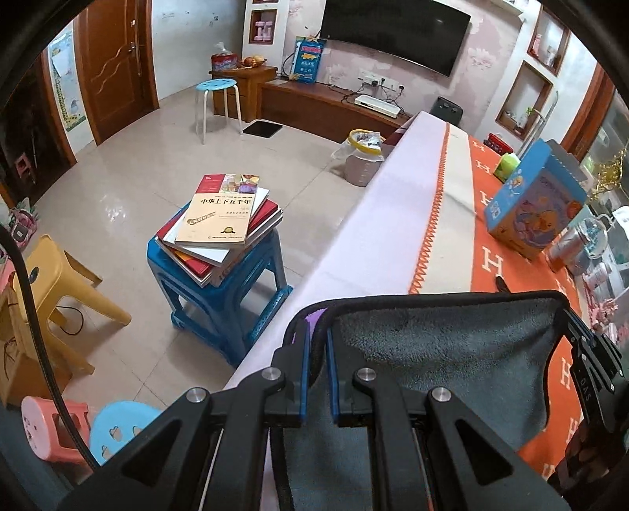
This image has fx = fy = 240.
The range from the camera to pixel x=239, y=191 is 0.52m.
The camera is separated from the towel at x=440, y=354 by 0.17m.
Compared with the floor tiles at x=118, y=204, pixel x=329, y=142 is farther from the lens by 0.60m.
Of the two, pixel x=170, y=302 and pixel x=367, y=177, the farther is pixel x=367, y=177.
